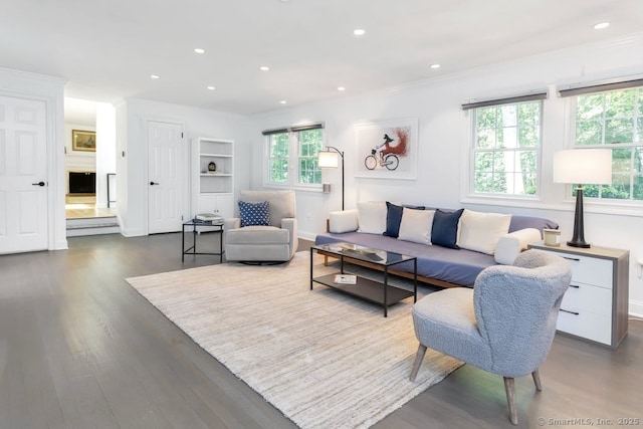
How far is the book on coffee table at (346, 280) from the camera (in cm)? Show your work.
Endpoints: (334, 278), (356, 280)
Actual span ≈ 22.3 cm
Apparent span = sqrt((356 - 334)^2 + (280 - 278)^2) = 22 px
Focal length ≈ 370 px
Distance from the camera = focal length * actual span / apparent span = 370 * 22.3 / 22 = 375.0 cm
